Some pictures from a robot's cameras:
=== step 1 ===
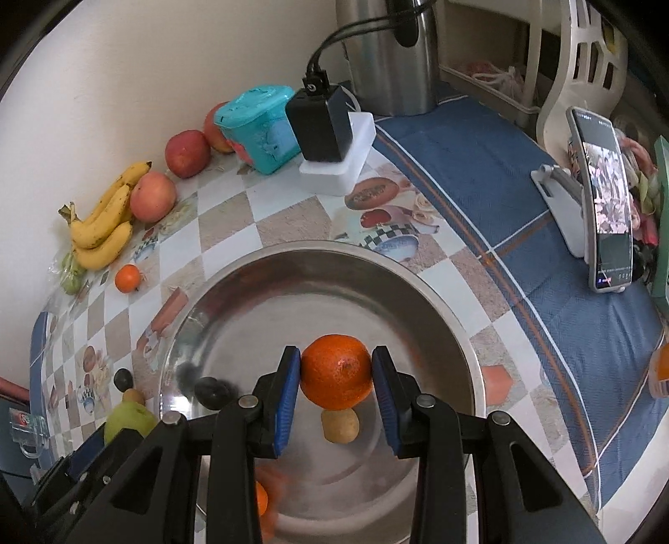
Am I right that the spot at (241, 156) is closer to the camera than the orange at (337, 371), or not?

no

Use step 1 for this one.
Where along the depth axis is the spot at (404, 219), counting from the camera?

8.3in

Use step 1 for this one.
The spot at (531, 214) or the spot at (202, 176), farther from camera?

the spot at (202, 176)

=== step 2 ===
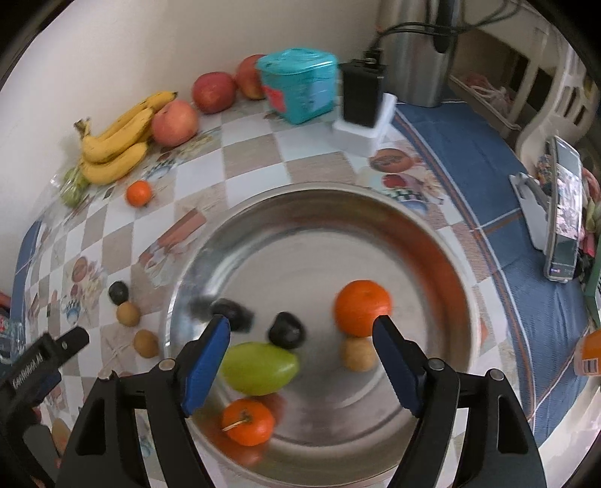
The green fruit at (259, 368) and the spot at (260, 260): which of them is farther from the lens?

the spot at (260, 260)

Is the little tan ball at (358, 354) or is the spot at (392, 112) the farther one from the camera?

the spot at (392, 112)

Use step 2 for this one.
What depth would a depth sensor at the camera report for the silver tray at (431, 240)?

6.0in

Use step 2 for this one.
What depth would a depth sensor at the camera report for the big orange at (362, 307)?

5.5in

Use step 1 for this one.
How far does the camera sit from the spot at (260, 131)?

8.7in

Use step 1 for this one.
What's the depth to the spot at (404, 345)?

6.6in

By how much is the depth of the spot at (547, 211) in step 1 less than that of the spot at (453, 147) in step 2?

1.7in

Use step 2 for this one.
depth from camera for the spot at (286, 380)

5.3in

